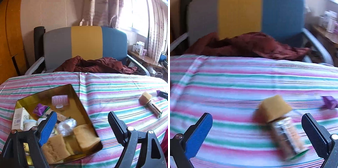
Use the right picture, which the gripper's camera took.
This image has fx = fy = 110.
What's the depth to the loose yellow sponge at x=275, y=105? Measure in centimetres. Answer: The depth is 25.1 centimetres.
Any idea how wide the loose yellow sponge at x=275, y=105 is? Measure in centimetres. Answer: roughly 7.1 centimetres
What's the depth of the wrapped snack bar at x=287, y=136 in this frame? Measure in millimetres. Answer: It's 208 millimetres away.
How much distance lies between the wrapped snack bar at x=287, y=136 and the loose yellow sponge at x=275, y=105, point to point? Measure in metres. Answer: About 0.079 metres apart.
